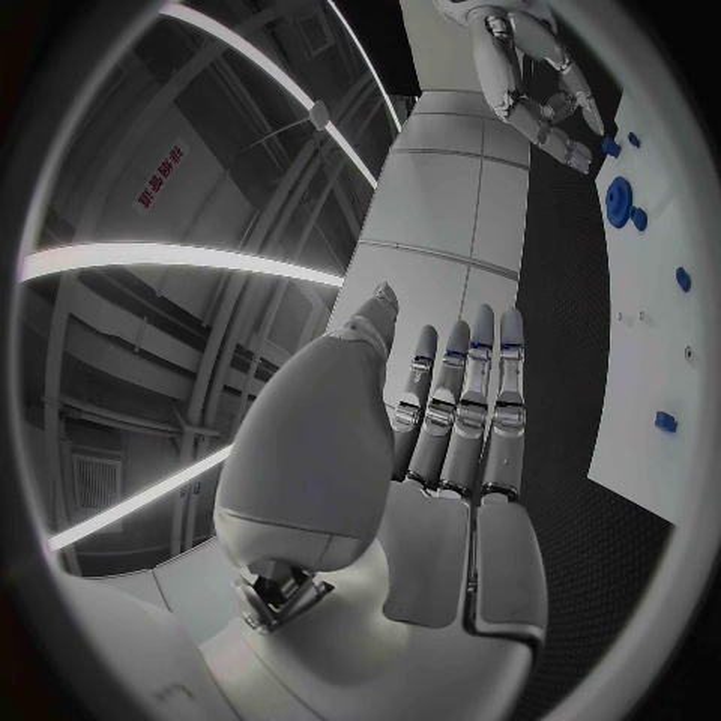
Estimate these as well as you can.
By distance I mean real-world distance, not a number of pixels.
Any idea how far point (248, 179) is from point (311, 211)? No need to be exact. About 90cm apart.
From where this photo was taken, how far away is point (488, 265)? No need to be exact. Approximately 105cm.
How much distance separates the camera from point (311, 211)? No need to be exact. Close to 237cm.
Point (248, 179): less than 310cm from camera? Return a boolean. True
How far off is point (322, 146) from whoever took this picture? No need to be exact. Somewhere near 205cm.
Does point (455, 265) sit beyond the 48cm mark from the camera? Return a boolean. True
